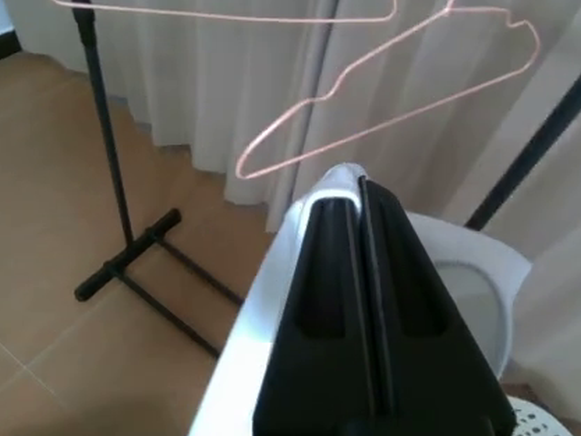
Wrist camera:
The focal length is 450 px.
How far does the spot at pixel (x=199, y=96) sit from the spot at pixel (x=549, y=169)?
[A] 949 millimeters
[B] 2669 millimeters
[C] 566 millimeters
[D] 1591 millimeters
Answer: A
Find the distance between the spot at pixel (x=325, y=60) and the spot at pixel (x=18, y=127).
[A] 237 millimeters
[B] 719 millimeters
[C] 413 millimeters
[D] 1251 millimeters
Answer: D
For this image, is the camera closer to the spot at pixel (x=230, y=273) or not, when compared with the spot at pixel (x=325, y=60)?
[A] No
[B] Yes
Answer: A
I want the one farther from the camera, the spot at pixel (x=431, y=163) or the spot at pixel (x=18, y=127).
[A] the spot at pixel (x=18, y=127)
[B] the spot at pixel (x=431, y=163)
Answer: A
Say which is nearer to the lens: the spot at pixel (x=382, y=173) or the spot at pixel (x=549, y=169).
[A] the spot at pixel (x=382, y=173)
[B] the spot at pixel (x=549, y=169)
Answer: B
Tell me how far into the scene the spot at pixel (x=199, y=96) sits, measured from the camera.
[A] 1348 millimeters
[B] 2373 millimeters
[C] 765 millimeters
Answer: A
